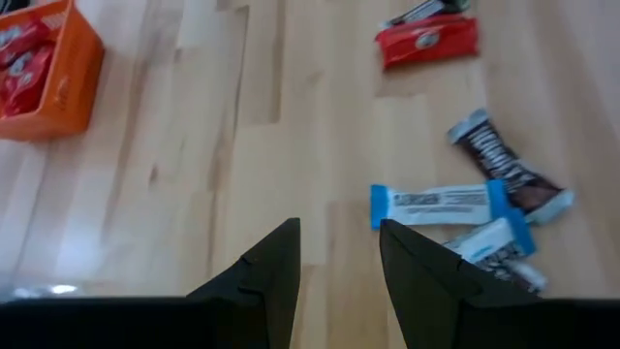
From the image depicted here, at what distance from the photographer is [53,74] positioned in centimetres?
30.9

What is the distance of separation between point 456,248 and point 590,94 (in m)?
0.16

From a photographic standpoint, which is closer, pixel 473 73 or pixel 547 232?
pixel 547 232

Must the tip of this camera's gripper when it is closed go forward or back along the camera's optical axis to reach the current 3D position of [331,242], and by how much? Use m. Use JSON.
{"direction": "forward", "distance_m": 0.136}

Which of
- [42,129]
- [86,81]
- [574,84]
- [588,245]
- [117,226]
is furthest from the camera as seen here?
[86,81]

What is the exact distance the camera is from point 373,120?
27.1 centimetres

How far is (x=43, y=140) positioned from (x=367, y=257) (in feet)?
1.27

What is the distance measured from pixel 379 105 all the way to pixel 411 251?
214mm

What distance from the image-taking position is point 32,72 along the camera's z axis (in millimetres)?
334

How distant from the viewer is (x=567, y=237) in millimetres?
209

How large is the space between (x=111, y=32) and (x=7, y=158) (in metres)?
0.20

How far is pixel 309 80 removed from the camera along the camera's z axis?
0.30 m

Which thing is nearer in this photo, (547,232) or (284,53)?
(547,232)

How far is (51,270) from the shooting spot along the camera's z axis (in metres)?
0.30

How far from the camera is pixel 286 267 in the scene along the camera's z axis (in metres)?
0.07

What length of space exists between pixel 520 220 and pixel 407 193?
7.4cm

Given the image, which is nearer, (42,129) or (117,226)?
(117,226)

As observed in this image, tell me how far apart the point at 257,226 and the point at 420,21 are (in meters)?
0.23

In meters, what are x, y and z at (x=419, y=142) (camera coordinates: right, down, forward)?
(0.087, -0.029, 0.255)

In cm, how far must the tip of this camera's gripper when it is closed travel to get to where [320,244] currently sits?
14.1

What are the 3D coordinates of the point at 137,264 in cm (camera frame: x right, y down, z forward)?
(-15.7, 7.7, 27.8)

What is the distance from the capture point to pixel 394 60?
0.27 m

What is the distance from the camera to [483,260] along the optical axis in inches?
7.92

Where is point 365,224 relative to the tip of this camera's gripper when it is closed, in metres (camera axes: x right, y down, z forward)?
(0.031, 0.017, 0.134)

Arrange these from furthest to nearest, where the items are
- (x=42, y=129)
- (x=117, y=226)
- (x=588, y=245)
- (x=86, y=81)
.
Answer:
1. (x=86, y=81)
2. (x=42, y=129)
3. (x=117, y=226)
4. (x=588, y=245)

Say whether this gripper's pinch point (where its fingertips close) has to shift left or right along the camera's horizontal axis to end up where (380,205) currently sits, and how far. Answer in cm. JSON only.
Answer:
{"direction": "right", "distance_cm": 4.0}

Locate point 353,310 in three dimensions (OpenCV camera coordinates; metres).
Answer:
(0.029, 0.096, 0.226)
